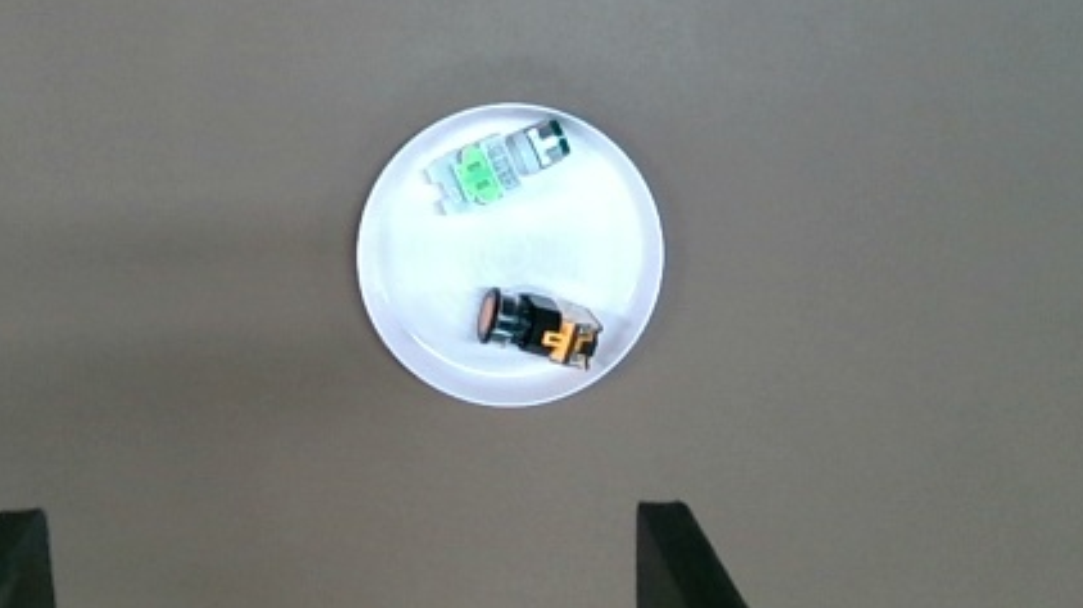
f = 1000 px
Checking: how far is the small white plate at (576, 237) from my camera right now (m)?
Approx. 0.612 m
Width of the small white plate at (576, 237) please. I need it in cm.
Approx. 18.4 cm
